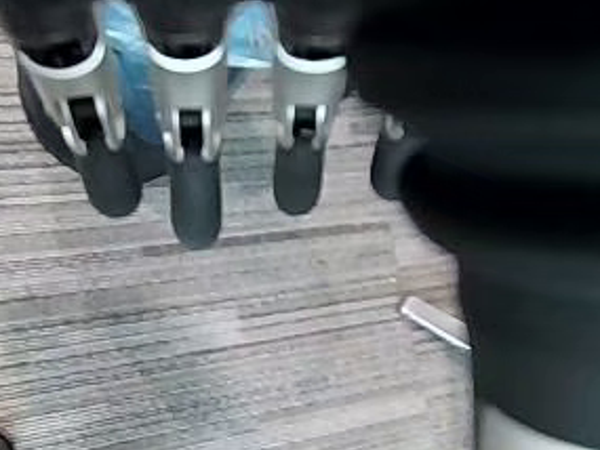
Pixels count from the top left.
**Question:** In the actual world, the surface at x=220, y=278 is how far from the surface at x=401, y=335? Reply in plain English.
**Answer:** It comes to 20.7 cm.

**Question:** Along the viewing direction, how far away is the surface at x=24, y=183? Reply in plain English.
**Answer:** That's 56.3 cm.

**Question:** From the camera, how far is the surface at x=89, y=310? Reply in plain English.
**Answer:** 55.2 cm or so.

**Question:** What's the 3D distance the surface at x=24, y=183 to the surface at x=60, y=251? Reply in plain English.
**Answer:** Around 6.6 cm.

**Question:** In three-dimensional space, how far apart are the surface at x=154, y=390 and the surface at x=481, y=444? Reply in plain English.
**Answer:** Around 52.5 cm.

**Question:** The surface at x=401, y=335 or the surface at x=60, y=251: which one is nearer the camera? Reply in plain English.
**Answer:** Should be the surface at x=60, y=251.

